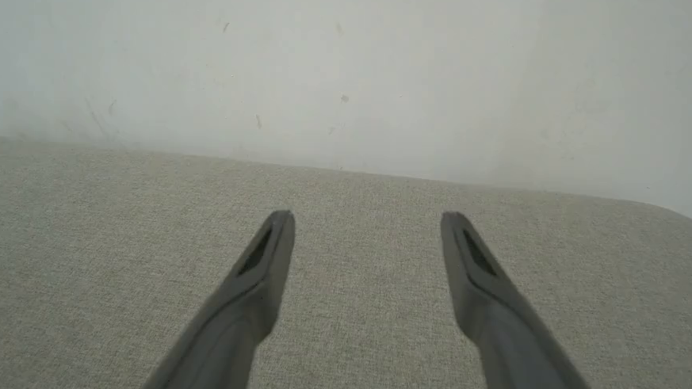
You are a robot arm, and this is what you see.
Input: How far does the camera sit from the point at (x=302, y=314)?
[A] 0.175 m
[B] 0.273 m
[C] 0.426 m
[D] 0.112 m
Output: [B] 0.273 m
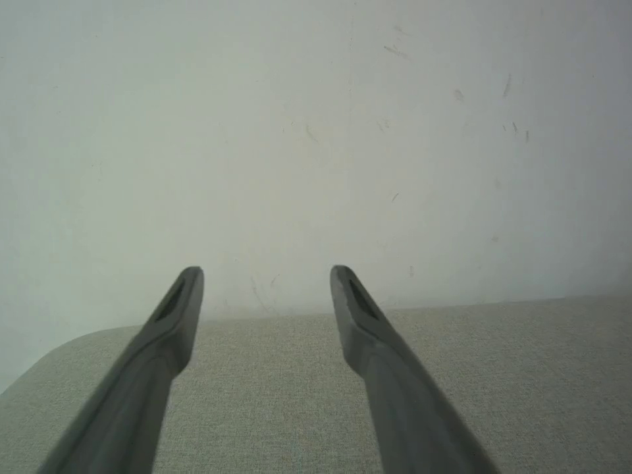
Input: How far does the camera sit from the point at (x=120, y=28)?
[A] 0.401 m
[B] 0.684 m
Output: [A] 0.401 m
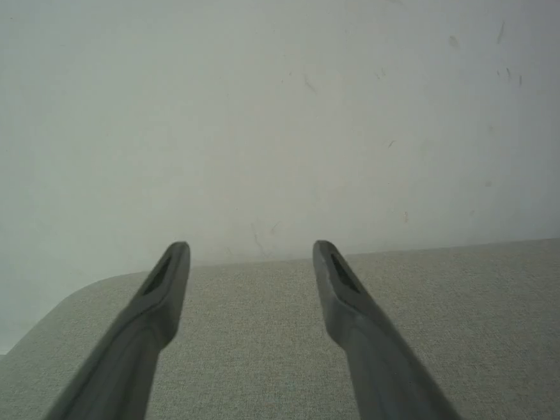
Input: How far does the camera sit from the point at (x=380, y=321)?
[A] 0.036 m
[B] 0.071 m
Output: [B] 0.071 m
